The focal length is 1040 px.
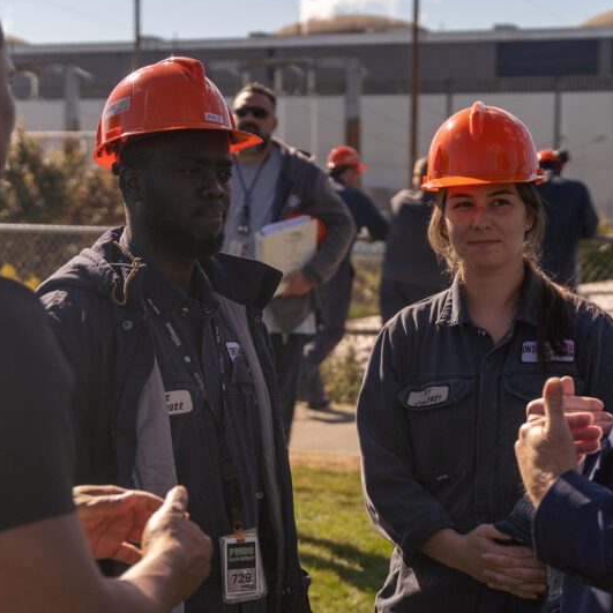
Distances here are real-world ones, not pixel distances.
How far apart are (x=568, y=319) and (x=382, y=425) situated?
644 mm

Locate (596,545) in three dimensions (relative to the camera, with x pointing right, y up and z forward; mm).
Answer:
(549, -452, 1966)

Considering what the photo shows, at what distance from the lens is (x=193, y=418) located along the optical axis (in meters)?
2.77

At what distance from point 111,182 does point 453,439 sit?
1556cm

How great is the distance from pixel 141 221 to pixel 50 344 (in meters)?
1.60

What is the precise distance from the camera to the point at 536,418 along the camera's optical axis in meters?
2.31

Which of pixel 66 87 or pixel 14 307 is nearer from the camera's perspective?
pixel 14 307

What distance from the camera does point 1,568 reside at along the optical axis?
144cm

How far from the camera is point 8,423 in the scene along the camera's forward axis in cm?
144

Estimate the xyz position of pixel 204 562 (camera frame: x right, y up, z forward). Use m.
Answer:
(-0.18, -0.44, 1.81)

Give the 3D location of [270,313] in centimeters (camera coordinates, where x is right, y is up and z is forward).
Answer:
(-22, -4, 634)

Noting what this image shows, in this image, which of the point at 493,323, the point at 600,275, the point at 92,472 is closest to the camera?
the point at 92,472

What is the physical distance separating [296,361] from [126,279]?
3.78 m

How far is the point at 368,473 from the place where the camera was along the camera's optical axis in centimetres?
313

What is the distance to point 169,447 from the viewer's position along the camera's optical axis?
2.63 meters

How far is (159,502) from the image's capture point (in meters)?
2.06

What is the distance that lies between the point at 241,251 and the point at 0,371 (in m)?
4.67

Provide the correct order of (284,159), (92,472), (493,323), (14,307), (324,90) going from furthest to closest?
(324,90), (284,159), (493,323), (92,472), (14,307)

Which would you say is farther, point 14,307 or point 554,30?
point 554,30

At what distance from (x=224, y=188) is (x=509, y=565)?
4.59 feet

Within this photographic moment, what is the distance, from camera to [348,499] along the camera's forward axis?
284 inches

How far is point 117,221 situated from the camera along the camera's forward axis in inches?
682

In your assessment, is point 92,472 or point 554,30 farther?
point 554,30
